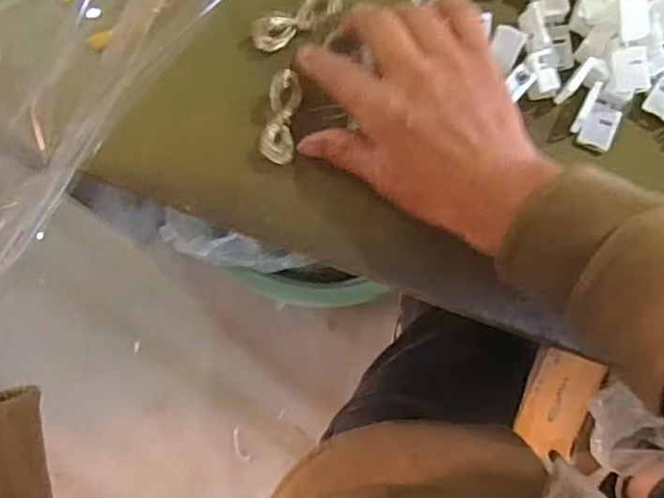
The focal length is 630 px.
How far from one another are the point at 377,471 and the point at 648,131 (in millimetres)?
307

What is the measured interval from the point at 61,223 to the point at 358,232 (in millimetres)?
815

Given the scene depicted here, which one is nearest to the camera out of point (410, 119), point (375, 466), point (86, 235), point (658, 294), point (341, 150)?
point (658, 294)

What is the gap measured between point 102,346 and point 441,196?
876mm

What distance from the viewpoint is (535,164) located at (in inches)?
12.86

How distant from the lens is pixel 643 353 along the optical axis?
27.7 cm

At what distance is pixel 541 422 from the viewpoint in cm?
94.1

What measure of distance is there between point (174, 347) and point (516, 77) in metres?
0.838

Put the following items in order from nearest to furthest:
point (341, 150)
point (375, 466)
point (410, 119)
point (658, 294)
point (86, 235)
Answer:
1. point (658, 294)
2. point (410, 119)
3. point (341, 150)
4. point (375, 466)
5. point (86, 235)

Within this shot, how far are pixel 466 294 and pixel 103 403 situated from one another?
85.8cm

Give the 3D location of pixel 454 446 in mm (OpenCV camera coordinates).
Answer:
(95, 156, 478)

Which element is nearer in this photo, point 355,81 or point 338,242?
point 355,81

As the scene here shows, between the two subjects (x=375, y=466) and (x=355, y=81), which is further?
(x=375, y=466)

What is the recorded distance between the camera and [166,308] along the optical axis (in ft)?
3.537

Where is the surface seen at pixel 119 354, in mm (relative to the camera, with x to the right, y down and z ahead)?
(-372, 188, 1063)

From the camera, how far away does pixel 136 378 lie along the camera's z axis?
3.495ft

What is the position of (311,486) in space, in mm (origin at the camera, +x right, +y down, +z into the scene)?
(-17, 196, 495)

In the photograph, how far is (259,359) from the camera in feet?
3.490

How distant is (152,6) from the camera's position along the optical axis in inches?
11.30

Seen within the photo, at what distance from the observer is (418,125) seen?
0.336m

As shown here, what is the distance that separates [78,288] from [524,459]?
2.765ft

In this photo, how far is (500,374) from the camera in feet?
1.929

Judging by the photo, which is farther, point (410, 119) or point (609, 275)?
point (410, 119)
